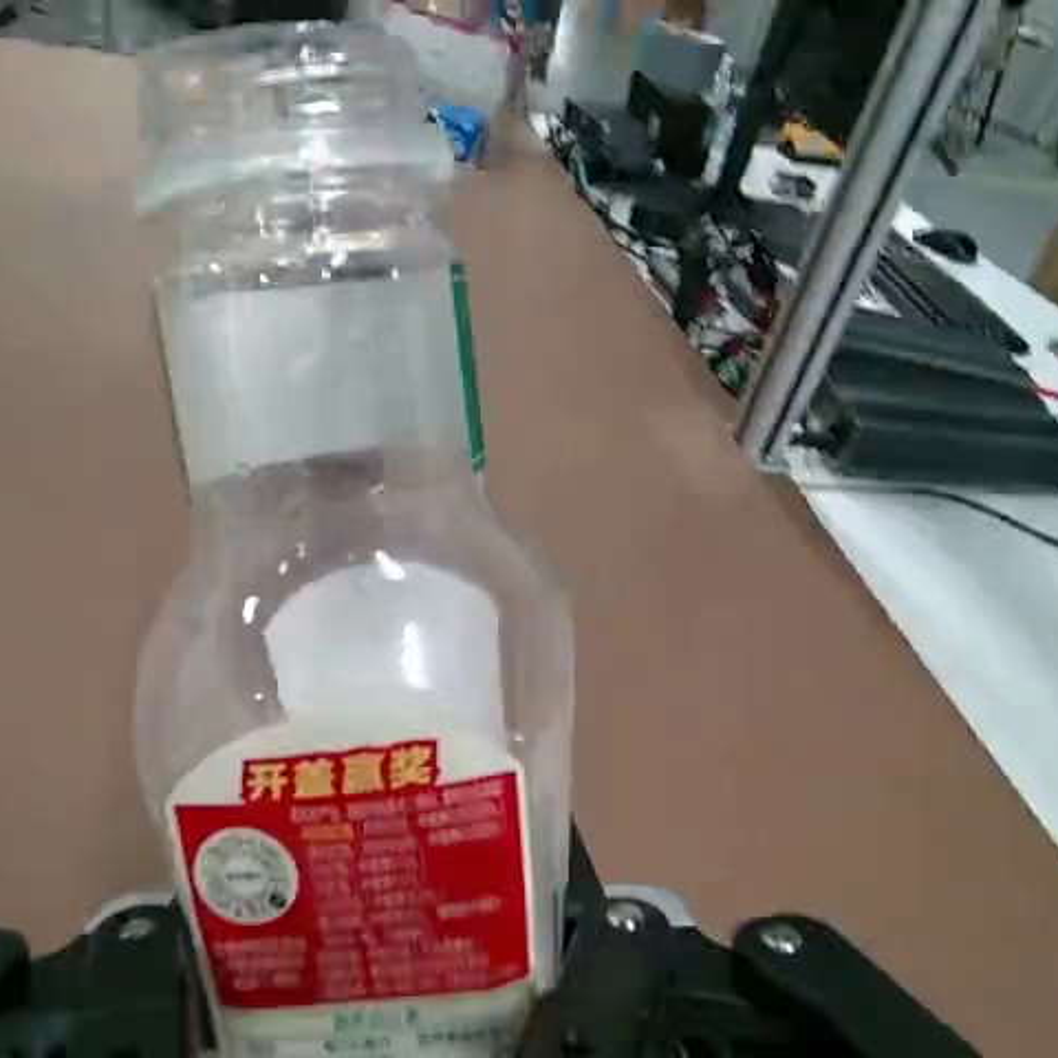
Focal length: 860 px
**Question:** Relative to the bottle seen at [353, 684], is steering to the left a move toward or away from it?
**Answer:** toward

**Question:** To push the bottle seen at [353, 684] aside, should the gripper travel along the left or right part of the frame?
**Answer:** left

